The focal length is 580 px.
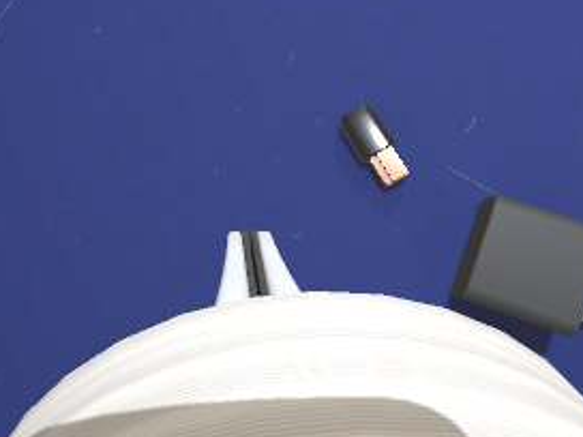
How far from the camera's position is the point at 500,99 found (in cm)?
28.1

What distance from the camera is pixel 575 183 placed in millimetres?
276

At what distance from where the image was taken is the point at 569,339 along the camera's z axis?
0.894 feet

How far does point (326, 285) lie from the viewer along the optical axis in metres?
0.283

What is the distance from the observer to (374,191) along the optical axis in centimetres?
28.4

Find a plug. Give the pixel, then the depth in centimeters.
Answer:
(374, 142), 27.2 centimeters

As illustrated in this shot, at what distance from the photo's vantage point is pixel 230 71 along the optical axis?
11.58 inches

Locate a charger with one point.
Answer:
(536, 266)
